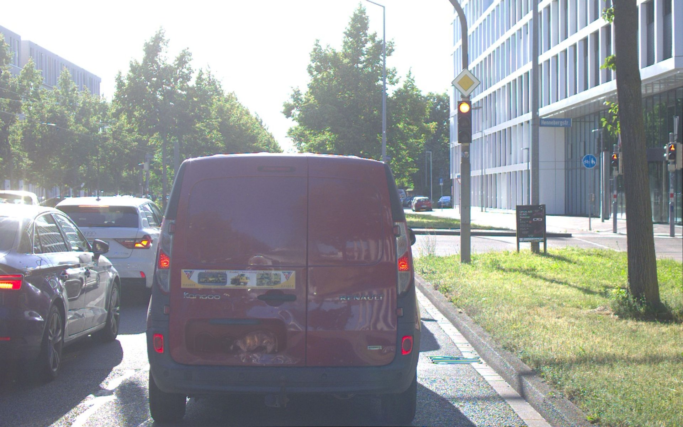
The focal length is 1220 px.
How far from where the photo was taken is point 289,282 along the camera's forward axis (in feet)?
24.5

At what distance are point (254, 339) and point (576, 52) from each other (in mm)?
67741

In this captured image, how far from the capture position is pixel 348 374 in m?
7.48

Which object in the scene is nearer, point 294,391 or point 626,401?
point 294,391

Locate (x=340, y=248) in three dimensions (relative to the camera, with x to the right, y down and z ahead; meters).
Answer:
(0.01, 0.24, 7.50)

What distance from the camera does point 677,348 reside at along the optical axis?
11.3 m

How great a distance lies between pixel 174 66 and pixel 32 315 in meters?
59.9

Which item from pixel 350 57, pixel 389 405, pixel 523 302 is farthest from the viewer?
pixel 350 57

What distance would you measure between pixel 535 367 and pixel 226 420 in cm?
322

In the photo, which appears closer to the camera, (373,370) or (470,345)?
(373,370)

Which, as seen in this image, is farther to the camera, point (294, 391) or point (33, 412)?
point (33, 412)

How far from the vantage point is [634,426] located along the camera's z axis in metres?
7.32

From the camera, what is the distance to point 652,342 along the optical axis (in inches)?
458

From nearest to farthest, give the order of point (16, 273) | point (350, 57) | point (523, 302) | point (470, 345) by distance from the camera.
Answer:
point (16, 273), point (470, 345), point (523, 302), point (350, 57)

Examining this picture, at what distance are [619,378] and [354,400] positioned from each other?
2688mm

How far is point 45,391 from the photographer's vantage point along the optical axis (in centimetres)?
937

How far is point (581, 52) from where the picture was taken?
70444 mm

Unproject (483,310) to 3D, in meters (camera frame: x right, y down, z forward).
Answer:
(1.75, 1.22, 14.82)

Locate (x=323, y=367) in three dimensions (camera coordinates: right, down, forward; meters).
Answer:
(-0.09, 0.96, 7.46)

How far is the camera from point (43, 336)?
9250 mm

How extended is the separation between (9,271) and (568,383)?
426 centimetres

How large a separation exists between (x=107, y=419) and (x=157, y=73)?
60673 millimetres

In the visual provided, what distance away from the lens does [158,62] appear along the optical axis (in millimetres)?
69052
